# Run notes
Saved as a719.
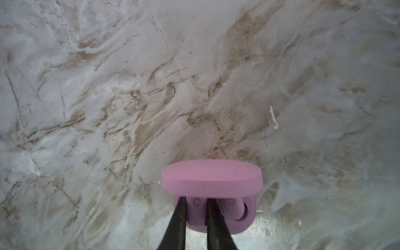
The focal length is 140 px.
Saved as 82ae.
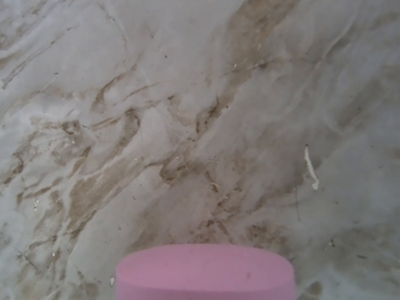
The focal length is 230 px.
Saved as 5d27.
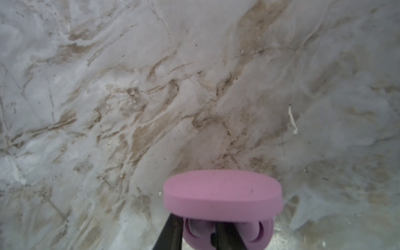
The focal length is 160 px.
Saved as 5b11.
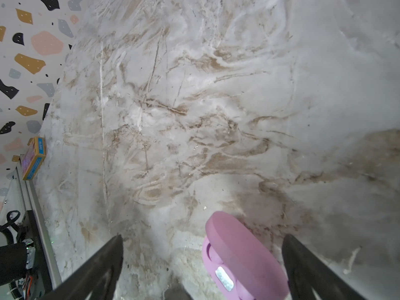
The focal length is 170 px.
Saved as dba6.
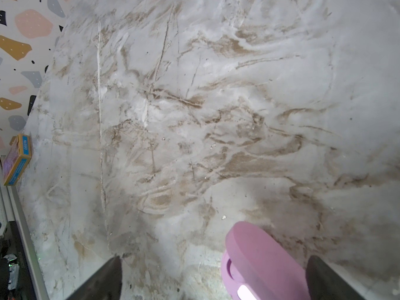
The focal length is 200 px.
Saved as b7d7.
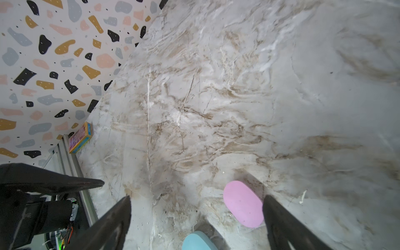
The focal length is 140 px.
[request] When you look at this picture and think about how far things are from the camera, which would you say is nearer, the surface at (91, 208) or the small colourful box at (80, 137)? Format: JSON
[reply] {"value": "surface at (91, 208)"}
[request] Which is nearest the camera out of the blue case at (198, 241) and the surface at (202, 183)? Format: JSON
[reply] {"value": "blue case at (198, 241)"}
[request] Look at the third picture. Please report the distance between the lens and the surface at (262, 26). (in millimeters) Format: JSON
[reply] {"value_mm": 113}
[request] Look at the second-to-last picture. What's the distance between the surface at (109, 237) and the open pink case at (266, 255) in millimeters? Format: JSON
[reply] {"value_mm": 207}
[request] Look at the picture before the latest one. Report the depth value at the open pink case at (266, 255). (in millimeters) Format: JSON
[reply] {"value_mm": 103}
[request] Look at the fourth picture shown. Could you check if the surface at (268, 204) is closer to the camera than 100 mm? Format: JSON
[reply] {"value": false}
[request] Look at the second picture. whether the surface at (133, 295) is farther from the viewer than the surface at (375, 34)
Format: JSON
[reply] {"value": false}
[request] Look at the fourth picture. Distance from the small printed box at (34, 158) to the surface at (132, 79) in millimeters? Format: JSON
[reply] {"value_mm": 336}
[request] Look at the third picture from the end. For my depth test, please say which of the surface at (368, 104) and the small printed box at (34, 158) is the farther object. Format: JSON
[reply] {"value": "small printed box at (34, 158)"}
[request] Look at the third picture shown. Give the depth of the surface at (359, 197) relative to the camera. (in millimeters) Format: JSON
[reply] {"value_mm": 100}
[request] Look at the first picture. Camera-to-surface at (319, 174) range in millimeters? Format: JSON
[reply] {"value_mm": 105}
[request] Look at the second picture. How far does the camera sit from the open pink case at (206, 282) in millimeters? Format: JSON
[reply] {"value_mm": 62}
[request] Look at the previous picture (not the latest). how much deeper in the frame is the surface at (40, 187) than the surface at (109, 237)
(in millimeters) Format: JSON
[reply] {"value_mm": 135}
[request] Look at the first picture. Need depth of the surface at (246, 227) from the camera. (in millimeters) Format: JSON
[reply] {"value_mm": 97}
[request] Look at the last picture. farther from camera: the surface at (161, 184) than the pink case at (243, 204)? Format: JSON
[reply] {"value": true}
